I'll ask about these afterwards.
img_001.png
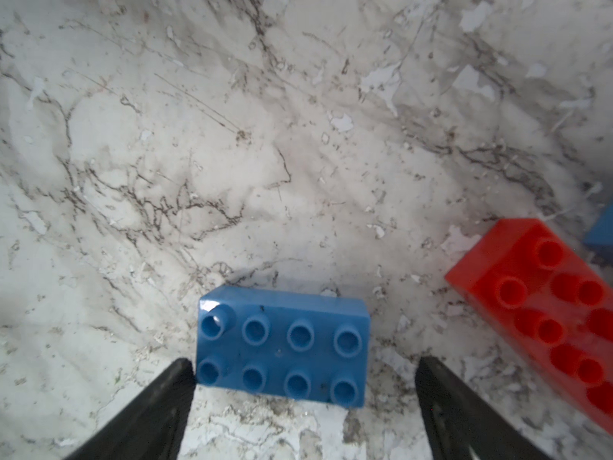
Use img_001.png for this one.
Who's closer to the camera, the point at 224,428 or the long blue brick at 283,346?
The long blue brick at 283,346
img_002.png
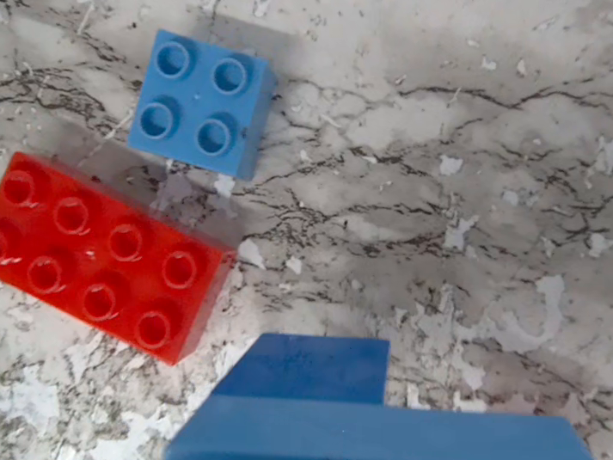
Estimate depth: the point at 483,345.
172 millimetres
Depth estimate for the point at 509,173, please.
171 millimetres
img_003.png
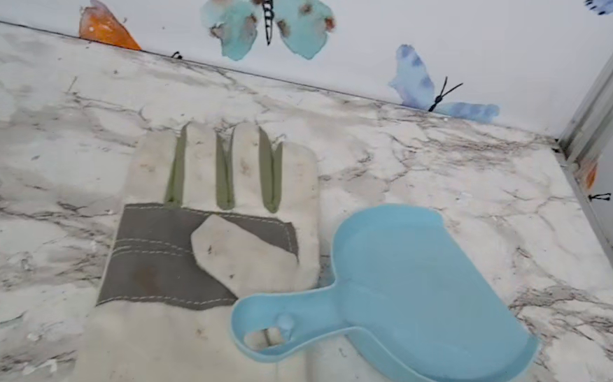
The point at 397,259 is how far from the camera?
328 millimetres
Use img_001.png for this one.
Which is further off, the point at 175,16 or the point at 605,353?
The point at 175,16
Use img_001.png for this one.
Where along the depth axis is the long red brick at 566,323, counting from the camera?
89 millimetres
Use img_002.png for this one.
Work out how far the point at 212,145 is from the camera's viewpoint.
161 millimetres
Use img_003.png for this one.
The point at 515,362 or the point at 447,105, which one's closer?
The point at 515,362
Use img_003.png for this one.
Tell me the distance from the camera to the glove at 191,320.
271 millimetres
